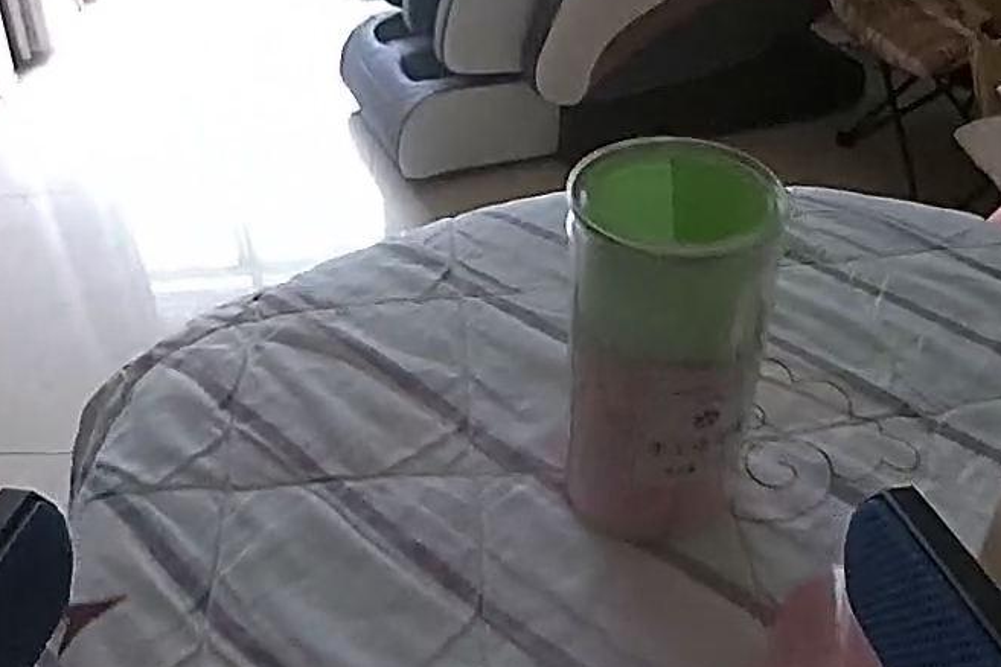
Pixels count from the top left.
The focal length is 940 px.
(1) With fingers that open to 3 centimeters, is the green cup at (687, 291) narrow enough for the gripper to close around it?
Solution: No.
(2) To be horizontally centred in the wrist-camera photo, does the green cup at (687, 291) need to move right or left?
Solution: left
